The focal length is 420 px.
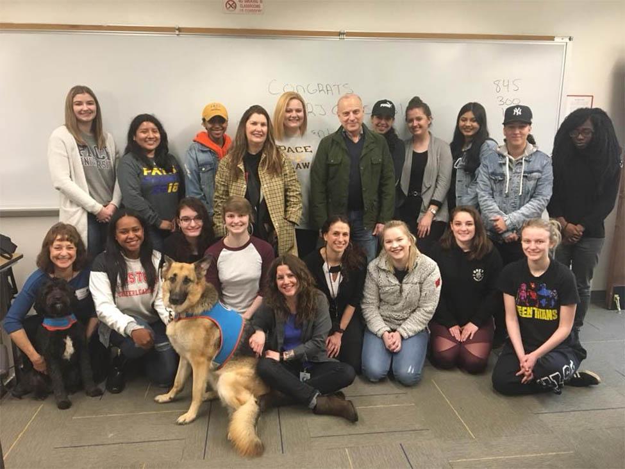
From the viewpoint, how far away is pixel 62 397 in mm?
2414

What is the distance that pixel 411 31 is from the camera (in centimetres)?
342

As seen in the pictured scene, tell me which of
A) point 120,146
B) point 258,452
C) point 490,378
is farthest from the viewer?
point 120,146

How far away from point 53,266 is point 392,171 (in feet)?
7.47

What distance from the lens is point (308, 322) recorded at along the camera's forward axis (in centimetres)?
243

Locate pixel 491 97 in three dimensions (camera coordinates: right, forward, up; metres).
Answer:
(1.51, 3.57, 1.15)

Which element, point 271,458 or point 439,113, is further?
point 439,113

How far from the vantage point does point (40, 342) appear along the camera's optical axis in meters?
2.42

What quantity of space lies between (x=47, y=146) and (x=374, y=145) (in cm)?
249

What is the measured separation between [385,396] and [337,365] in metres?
0.38

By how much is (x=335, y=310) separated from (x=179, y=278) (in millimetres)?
1082

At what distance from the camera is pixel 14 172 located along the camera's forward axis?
3250 millimetres

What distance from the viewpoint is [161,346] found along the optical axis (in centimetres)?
265

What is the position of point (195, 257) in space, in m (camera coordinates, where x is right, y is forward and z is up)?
(-0.78, 2.82, -0.15)

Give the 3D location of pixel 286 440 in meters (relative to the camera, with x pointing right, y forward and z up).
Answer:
(-0.13, 2.13, -1.04)

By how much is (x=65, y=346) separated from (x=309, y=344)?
141cm

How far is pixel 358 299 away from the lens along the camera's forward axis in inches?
112

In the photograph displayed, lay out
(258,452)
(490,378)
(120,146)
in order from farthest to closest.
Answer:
(120,146), (490,378), (258,452)

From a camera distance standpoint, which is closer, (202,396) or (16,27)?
(202,396)

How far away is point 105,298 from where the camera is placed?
2.51 metres

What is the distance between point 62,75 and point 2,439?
2453 mm

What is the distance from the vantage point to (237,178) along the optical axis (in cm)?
282
